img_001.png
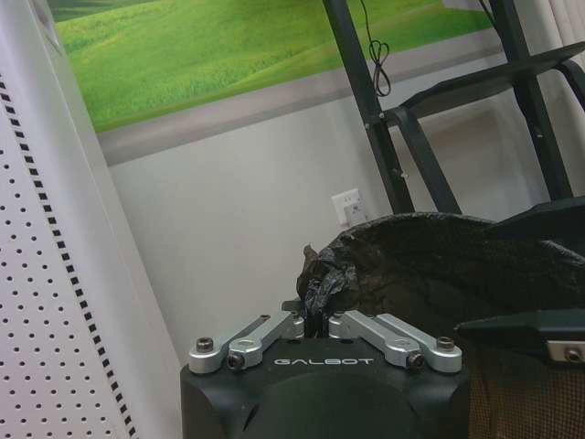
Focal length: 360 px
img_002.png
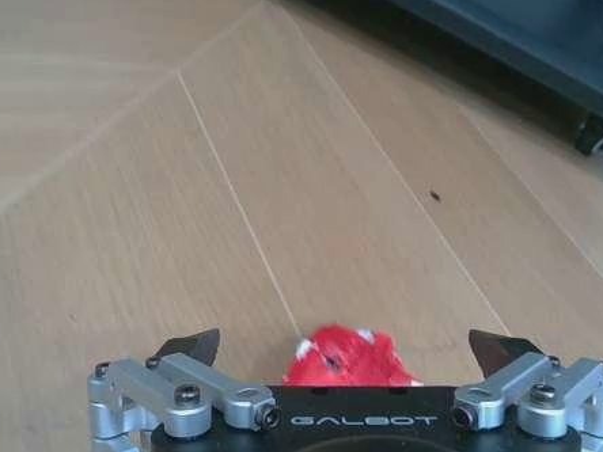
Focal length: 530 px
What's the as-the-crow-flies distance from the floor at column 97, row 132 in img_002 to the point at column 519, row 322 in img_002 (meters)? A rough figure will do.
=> 0.29m
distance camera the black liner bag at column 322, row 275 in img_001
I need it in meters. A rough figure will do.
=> 0.23m
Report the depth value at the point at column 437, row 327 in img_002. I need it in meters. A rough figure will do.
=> 0.32m
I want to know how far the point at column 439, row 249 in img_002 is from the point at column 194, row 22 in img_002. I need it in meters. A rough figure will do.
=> 0.27m
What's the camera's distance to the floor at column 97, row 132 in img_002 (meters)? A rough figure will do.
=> 0.32m
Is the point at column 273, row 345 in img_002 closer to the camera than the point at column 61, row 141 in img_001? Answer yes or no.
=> yes
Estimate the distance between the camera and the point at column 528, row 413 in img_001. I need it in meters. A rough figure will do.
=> 0.28m
